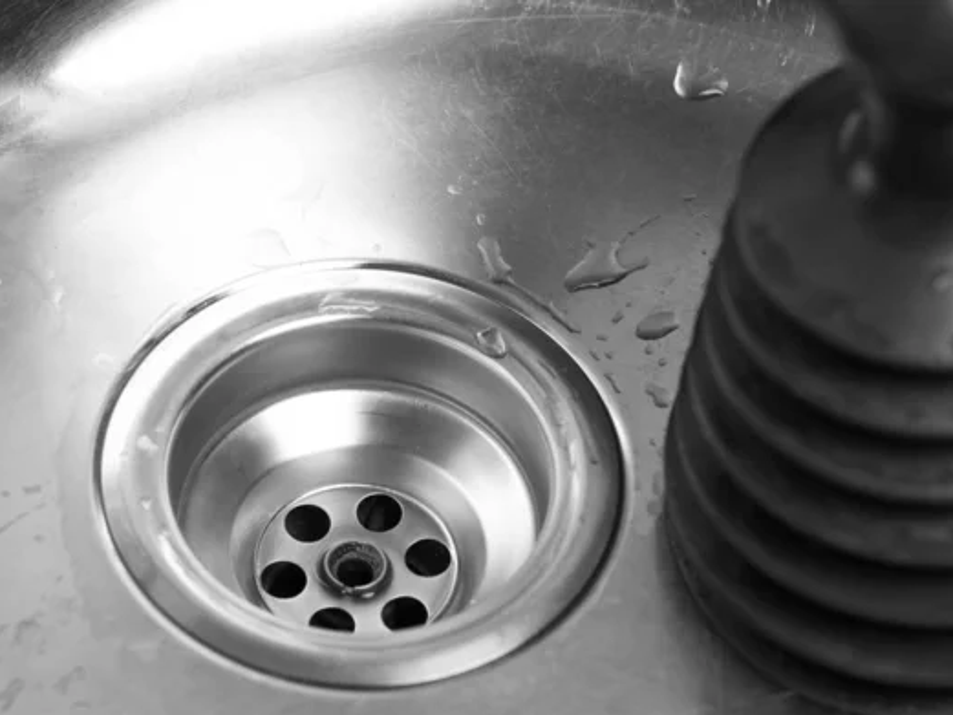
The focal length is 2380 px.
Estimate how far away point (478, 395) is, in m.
0.382
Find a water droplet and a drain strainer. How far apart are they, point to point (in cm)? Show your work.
Water droplet: at (600, 267), depth ~ 38.7 cm
Drain strainer: at (359, 474), depth ~ 39.1 cm
Difference in the image plane ~ 5.2 cm
Depth difference = 39.1 - 38.7 = 0.4 cm
Straight-line distance = sqrt(difference in the image plane**2 + depth difference**2) = sqrt(5.2**2 + 0.4**2) = 5.2 cm
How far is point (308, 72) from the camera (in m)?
0.413
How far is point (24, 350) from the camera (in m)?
0.374
